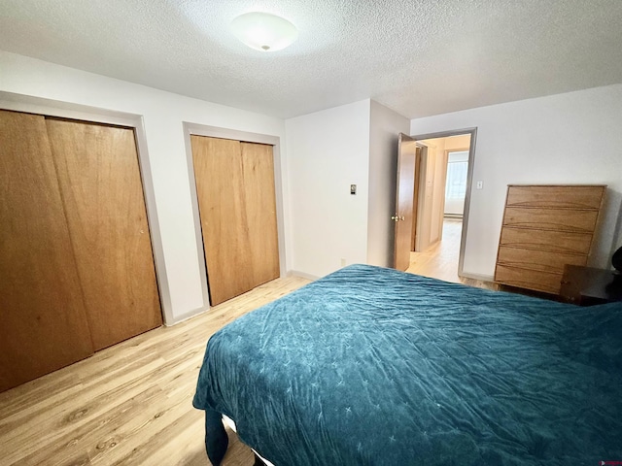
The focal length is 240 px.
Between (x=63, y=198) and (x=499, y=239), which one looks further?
(x=499, y=239)

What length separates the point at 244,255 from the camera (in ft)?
10.4

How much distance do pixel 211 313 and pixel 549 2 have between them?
11.7ft

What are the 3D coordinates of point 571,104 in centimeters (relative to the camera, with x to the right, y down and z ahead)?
(282, -139, 255)

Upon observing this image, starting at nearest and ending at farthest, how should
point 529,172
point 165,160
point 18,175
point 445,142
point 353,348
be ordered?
1. point 353,348
2. point 18,175
3. point 165,160
4. point 529,172
5. point 445,142

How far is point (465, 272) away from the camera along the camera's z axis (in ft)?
11.4

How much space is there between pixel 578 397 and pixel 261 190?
315cm

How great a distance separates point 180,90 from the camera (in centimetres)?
229

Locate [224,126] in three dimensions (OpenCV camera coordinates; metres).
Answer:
(-1.01, -1.24, 2.76)

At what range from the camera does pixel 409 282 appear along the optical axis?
1762mm

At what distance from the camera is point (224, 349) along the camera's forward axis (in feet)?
3.80

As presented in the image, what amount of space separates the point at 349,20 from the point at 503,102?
2638mm

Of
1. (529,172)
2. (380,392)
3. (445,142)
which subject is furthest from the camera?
(445,142)

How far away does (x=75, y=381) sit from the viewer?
1808 millimetres

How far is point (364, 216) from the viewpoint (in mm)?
2887

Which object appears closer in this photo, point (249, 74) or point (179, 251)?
point (249, 74)

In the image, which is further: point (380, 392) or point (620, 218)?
point (620, 218)

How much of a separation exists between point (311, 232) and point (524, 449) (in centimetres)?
295

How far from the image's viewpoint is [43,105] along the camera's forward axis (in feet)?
5.69

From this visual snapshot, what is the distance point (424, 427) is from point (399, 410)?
0.08m

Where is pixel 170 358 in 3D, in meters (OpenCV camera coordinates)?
(-1.20, 1.07, 2.01)

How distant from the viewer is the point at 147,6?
4.02 ft

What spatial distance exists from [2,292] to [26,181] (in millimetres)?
812
